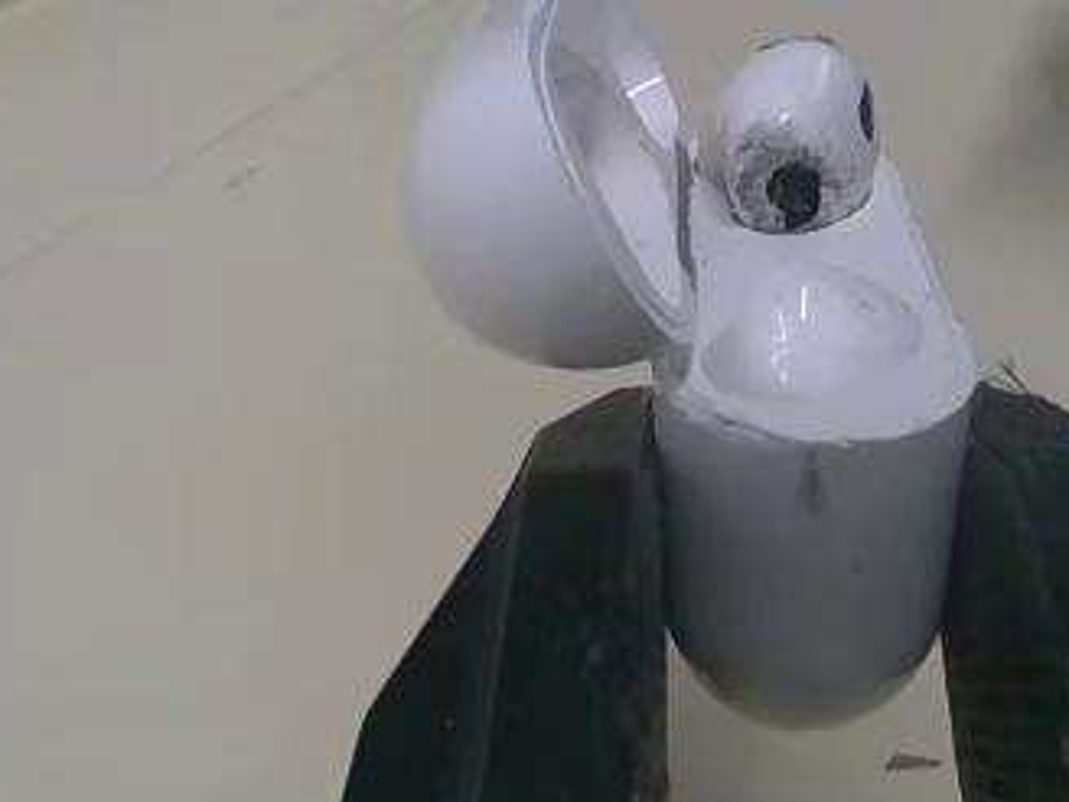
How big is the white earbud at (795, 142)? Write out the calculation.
Actual size ~ 1.2 cm
Endpoints: (740, 70), (850, 213)
Size in the image = sqrt((850 - 740)**2 + (213 - 70)**2) = 180 px
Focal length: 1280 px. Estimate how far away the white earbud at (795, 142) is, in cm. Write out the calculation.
Distance = focal length * actual size / size in the image = 1280 * 1.2 / 180 = 8.5 cm
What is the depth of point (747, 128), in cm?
8.6
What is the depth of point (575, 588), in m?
0.068
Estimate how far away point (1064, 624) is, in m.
0.066
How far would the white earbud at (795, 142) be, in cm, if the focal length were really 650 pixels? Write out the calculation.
Distance = focal length * actual size / size in the image = 650 * 1.2 / 180 = 4.3 cm
